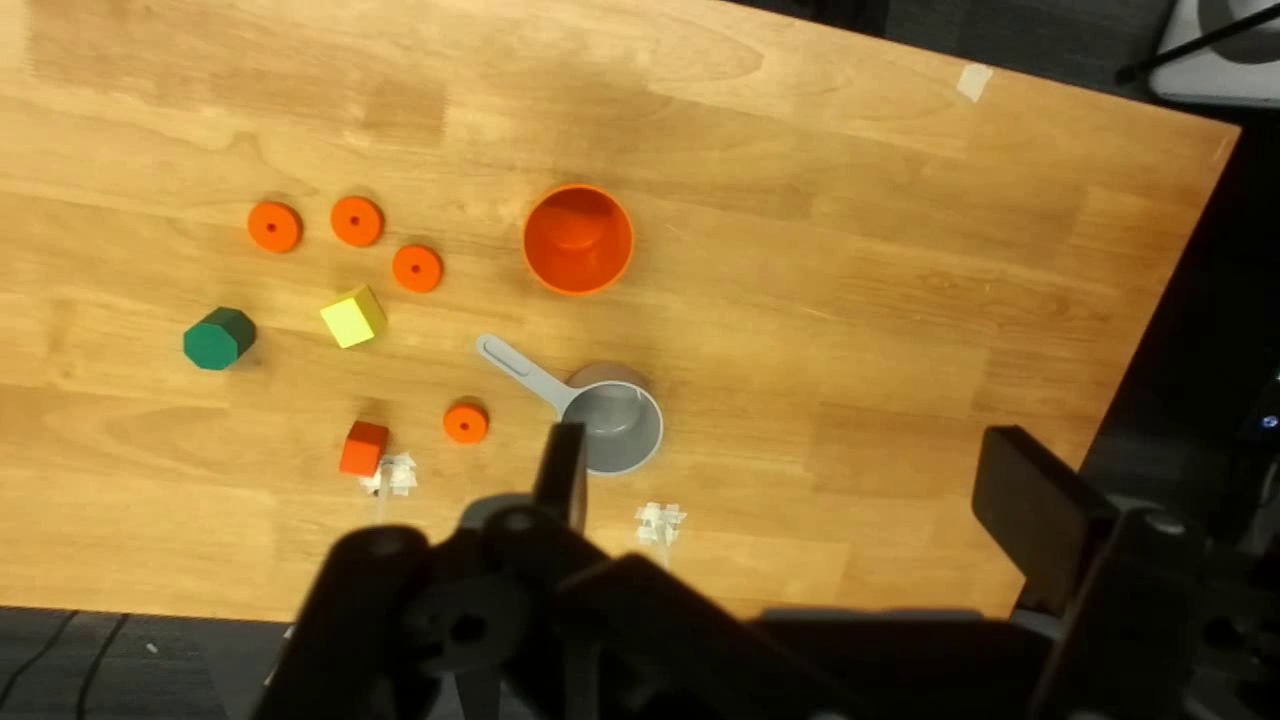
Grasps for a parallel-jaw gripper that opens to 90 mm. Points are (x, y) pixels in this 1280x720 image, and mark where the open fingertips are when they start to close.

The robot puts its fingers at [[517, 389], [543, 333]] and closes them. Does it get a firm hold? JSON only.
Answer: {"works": true}

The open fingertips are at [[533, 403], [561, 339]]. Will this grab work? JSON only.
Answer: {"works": true}

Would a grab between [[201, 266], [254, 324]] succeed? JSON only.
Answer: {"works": false, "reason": "finger_hits_object"}

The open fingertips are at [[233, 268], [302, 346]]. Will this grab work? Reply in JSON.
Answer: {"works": false, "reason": "misses"}

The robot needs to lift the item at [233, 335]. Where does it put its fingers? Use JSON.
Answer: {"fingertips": [[193, 306], [256, 359]]}

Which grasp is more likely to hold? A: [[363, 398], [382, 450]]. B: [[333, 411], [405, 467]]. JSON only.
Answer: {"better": "B", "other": "finger_hits_object"}

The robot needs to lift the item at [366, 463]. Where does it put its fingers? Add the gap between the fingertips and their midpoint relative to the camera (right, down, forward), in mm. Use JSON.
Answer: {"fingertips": [[337, 435], [396, 449]], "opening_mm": 49, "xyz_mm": [-233, 66, 619]}

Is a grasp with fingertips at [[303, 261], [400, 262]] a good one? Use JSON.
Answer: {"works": false, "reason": "misses"}

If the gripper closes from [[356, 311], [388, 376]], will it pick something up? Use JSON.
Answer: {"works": false, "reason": "finger_hits_object"}

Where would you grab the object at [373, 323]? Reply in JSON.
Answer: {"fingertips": [[309, 310], [403, 312]]}

